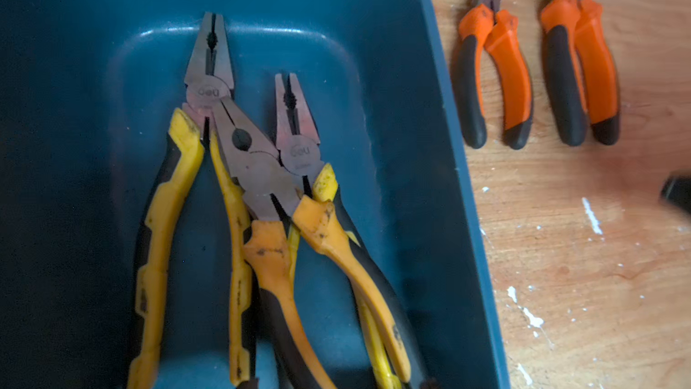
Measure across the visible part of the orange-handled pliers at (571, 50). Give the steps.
Physical span ~ 4.4 cm
Edge pixels: (545, 54), (606, 46)
Span in the image = sqrt((606 - 545)**2 + (54 - 46)**2) = 62 px
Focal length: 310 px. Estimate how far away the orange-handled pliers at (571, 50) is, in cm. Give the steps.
Depth = focal length * physical span / span in the image = 310 * 4.4 / 62 = 22.0 cm
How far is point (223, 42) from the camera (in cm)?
15.8
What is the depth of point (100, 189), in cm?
14.2
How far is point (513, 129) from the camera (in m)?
0.209
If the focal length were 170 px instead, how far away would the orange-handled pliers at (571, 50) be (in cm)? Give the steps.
Depth = focal length * physical span / span in the image = 170 * 4.4 / 62 = 12.1 cm
